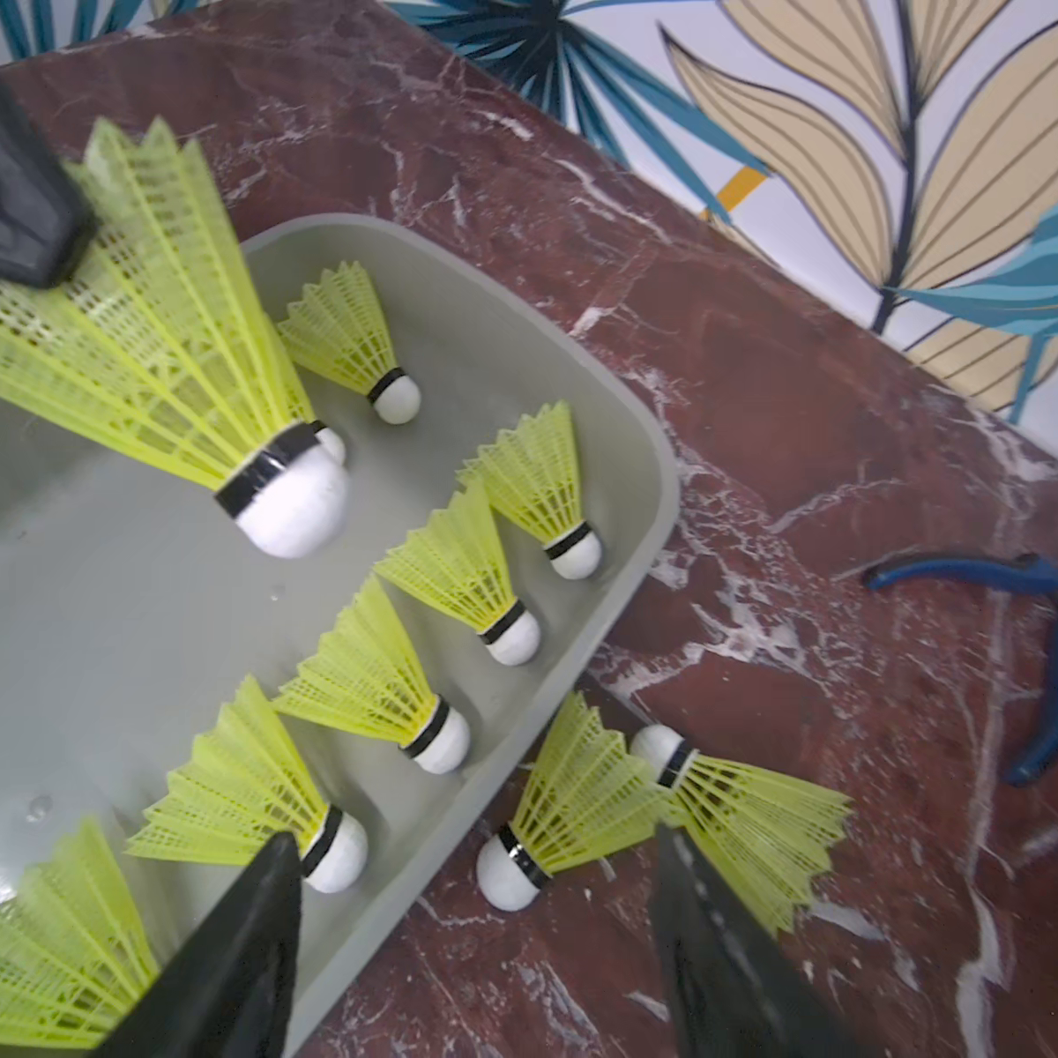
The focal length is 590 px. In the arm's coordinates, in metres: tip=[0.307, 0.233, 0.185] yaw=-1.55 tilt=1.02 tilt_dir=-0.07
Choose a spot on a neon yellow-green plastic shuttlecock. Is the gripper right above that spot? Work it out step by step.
Neon yellow-green plastic shuttlecock: at (527, 468)
Spot straight below the gripper: (425, 887)
Error right in the picture ~ 0.041 m
Error up in the picture ~ 0.165 m
Picture right, in the arm's axes = (cos(yaw), sin(yaw)) = (cos(-1.55), sin(-1.55)) = (0.021, -1.000)
Picture up, in the arm's axes = (-sin(yaw), cos(yaw)) = (1.000, 0.021)
Move = error right * picture right + error up * picture up = 0.041 * (0.021, -1.000) + 0.165 * (1.000, 0.021) = (0.166, -0.038) m
New position = tip + move = (0.307, 0.233) + (0.166, -0.038) = (0.473, 0.195) m
Distance to move = sqrt(0.166**2 + (-0.038)**2) = 0.170 m
Lined up (within 0.02 m)? 0.170 >= 0.02, so no
